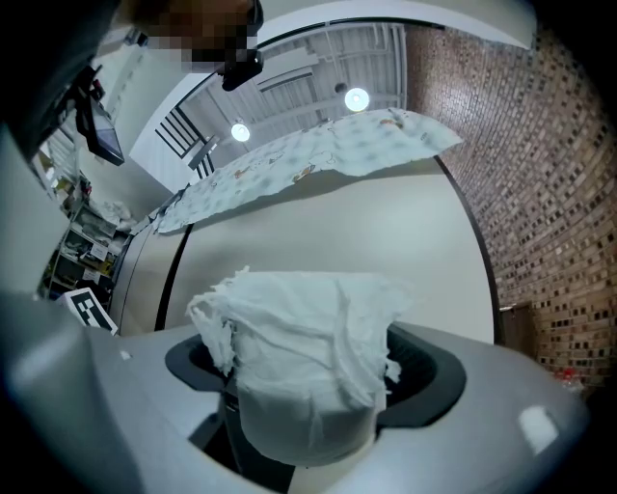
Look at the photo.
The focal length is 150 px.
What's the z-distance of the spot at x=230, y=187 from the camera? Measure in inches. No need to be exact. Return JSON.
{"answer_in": 19}
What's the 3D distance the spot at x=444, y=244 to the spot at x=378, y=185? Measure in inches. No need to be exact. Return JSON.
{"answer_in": 7}
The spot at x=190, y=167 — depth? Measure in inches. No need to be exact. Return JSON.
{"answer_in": 78}
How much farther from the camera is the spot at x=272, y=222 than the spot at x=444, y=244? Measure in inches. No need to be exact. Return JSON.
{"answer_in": 6}
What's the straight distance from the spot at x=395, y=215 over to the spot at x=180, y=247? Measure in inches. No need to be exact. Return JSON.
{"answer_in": 29}
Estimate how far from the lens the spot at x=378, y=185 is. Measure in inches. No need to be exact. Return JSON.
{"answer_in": 11}
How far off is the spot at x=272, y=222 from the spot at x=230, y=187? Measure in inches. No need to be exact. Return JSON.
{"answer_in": 12}
